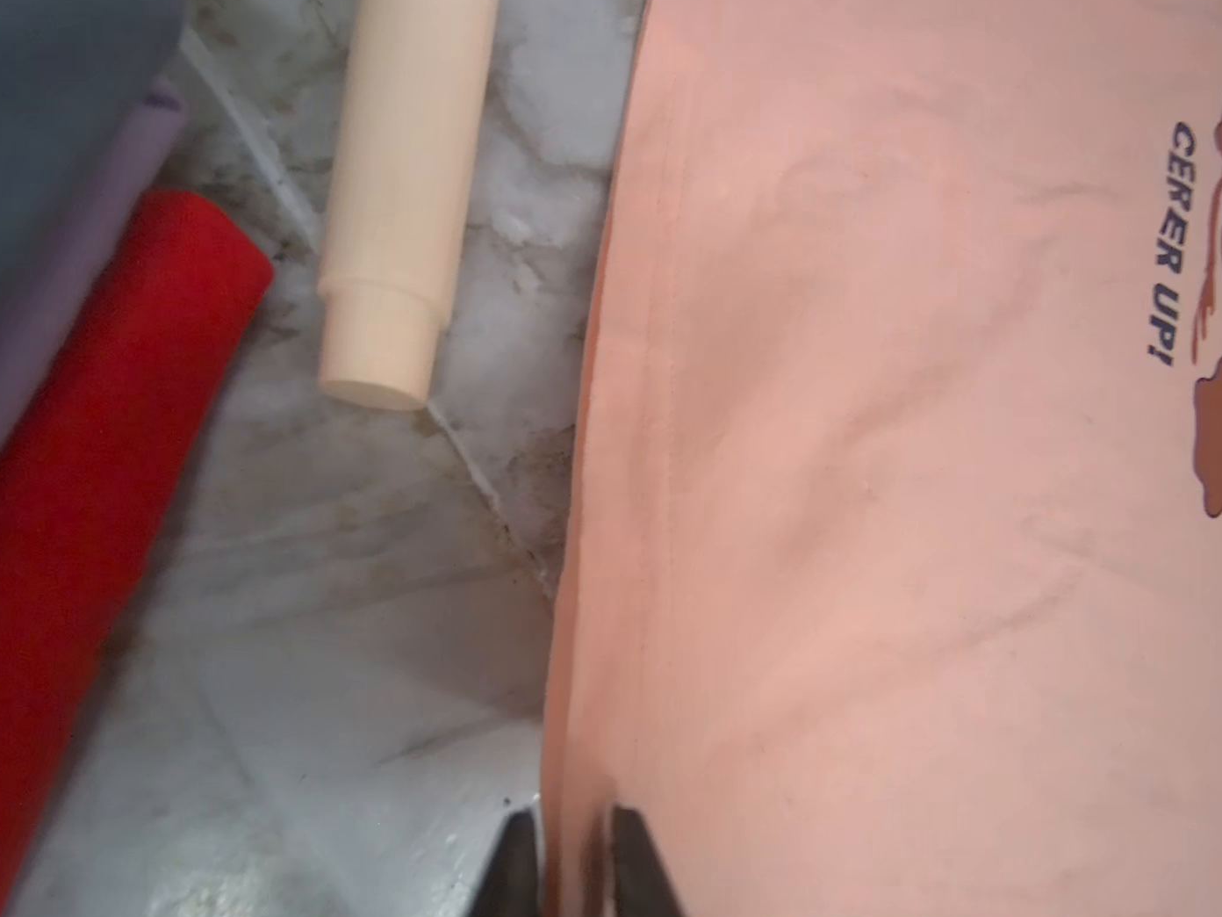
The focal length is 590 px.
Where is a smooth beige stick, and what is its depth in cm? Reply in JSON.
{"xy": [419, 62], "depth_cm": 13.0}
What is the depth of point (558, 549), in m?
0.161
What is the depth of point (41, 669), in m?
0.111
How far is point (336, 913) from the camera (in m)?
0.138
